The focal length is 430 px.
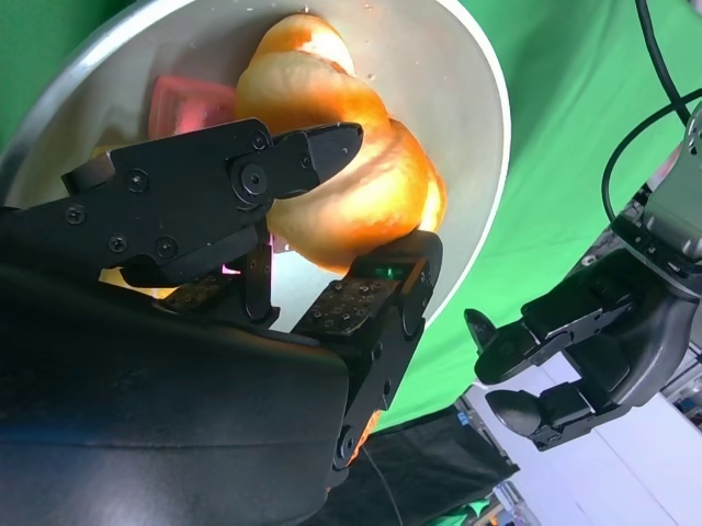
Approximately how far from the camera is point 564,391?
0.905 ft

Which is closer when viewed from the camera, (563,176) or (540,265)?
(563,176)

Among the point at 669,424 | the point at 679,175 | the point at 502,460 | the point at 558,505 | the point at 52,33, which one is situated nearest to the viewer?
the point at 52,33

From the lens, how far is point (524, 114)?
314mm

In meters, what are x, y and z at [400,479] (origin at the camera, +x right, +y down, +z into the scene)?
(0.098, 0.493, 0.959)

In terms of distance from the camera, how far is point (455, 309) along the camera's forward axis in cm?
46.7

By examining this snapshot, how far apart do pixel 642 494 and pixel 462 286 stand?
235.8cm

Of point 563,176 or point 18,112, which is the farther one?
point 563,176

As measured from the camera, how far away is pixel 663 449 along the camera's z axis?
203.4 centimetres

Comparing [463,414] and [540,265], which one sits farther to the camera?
[463,414]

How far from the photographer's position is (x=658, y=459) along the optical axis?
203.9 cm

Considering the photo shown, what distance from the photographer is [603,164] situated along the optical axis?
42.6 centimetres

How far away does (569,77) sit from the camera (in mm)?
311

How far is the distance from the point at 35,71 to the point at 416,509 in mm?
1007

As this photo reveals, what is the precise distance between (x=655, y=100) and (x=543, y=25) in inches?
8.19

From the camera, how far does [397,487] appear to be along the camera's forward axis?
3.097 ft

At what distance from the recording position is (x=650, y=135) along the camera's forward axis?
430mm

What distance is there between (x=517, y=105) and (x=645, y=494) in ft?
8.252

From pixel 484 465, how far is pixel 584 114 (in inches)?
37.71

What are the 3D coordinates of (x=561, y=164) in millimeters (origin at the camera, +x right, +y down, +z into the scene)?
(185, -89, 385)

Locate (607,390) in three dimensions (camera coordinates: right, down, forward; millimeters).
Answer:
(153, 79, 258)

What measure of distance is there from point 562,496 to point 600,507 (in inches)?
7.69

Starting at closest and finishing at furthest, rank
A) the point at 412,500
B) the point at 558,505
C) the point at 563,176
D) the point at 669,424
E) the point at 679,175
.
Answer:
the point at 679,175 → the point at 563,176 → the point at 412,500 → the point at 669,424 → the point at 558,505
